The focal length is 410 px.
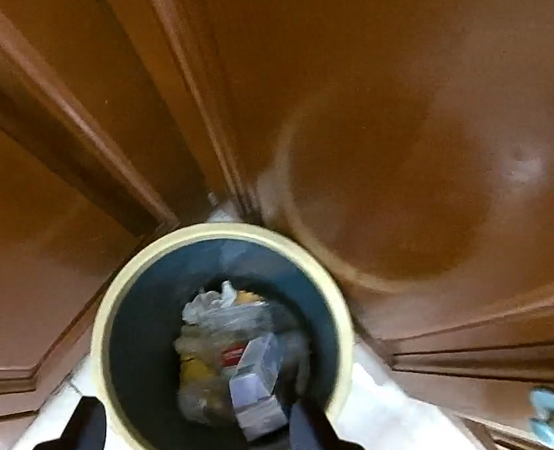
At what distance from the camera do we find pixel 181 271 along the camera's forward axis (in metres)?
0.436

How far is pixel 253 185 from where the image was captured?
1.127ft

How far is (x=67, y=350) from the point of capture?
469 mm

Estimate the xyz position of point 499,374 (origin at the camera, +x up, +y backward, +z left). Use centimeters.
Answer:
(-7.3, -18.9, -12.6)

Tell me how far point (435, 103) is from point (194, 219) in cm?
47.9

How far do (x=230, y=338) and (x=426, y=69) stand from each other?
0.455 metres

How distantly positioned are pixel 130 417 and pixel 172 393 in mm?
132

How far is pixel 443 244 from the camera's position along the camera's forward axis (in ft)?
0.550

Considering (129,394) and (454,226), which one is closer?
(454,226)

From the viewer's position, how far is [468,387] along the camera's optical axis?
0.239 meters

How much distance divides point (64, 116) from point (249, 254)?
9.37 inches

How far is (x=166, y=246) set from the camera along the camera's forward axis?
0.349 meters

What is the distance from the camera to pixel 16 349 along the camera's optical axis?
363 millimetres

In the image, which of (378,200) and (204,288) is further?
(204,288)

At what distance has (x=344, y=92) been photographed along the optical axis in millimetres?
142

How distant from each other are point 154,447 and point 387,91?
0.386m

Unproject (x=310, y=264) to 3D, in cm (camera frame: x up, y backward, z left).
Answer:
(-3.5, -36.9, -3.0)

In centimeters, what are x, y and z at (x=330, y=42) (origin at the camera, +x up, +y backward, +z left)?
(6.0, -12.3, -1.9)

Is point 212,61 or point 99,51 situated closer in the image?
point 212,61

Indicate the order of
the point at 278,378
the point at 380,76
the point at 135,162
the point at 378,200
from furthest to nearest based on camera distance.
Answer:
1. the point at 278,378
2. the point at 135,162
3. the point at 378,200
4. the point at 380,76

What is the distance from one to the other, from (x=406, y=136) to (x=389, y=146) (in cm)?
1.4

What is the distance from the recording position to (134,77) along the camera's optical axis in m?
0.287

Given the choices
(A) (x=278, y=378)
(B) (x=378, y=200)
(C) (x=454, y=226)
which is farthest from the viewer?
(A) (x=278, y=378)
